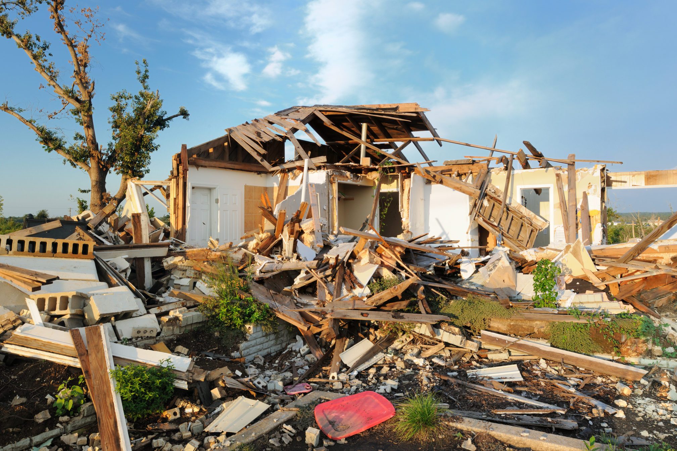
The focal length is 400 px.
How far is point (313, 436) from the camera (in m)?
4.32
